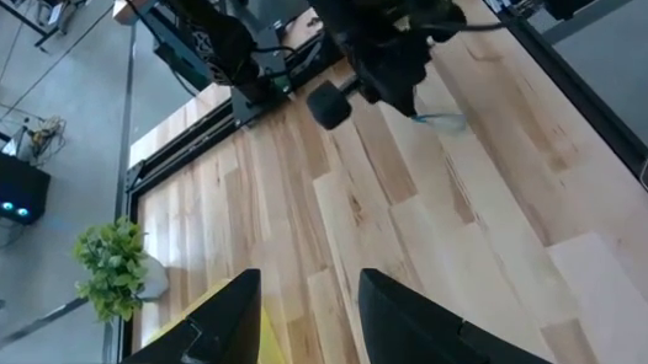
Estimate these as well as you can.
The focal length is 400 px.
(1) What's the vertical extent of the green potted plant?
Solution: 14.9 cm.
